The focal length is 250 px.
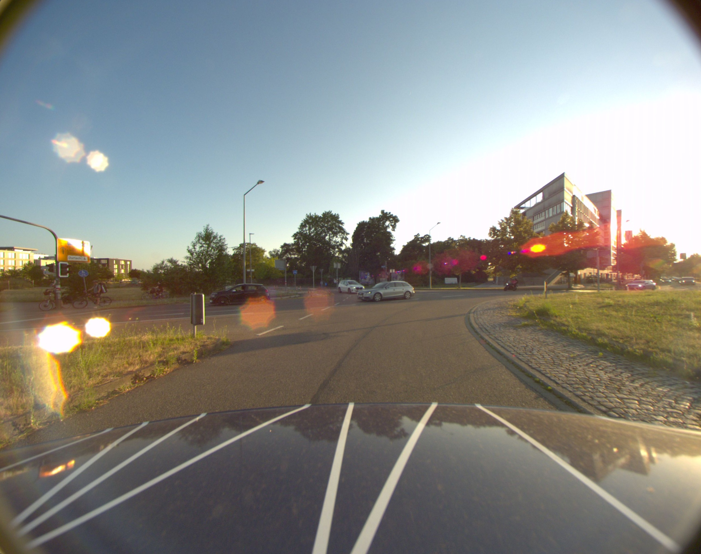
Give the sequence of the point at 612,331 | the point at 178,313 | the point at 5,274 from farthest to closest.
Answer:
the point at 5,274 → the point at 178,313 → the point at 612,331

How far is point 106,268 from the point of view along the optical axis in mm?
23728

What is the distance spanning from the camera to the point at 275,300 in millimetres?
21223

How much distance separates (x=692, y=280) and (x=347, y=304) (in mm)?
92057

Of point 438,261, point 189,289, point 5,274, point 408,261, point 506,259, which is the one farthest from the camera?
point 5,274

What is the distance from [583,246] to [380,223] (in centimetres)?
3306

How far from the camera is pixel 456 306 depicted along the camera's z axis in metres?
14.0

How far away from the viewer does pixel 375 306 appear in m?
14.8

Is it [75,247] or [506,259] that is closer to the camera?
[75,247]

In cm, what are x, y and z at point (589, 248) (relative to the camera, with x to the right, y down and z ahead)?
(3650, -481, 3785)

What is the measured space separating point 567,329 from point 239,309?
15343mm

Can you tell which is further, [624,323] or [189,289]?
[189,289]

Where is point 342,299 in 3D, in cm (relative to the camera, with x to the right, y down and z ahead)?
(-77, 167, 2071)

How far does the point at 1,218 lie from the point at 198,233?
14.2 meters

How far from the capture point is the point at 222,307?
53.6 feet

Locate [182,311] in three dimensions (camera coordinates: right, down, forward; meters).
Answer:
(-10.03, 1.87, 14.57)

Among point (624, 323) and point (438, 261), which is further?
point (438, 261)

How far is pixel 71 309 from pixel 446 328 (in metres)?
24.4

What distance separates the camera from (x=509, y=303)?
44.8 feet

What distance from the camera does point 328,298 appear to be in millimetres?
22761

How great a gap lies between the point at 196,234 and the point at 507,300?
30.1m

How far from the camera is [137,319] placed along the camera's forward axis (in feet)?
38.8

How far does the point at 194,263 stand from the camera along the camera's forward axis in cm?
2628
